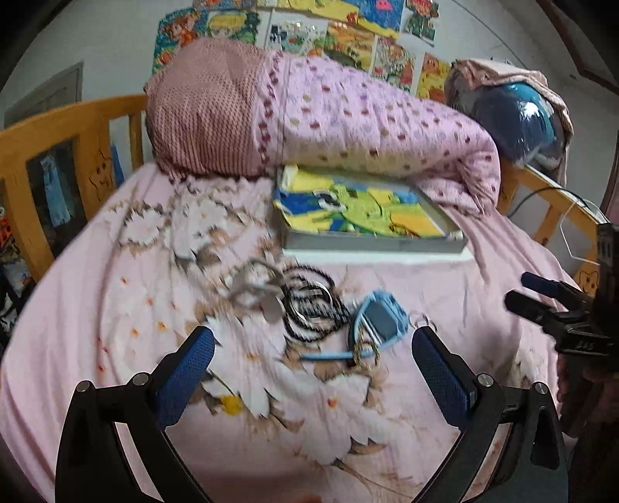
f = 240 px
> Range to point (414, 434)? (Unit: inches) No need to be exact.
Maybe 6 inches.
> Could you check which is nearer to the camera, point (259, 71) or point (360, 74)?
Point (259, 71) is nearer.
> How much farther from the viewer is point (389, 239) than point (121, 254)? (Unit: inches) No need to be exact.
By about 4 inches.
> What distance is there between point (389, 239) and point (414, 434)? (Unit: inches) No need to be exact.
About 10 inches, straight-line.
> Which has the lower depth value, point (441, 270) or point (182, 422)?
It's point (182, 422).
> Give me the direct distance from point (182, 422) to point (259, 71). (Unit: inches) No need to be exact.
It's about 23 inches.
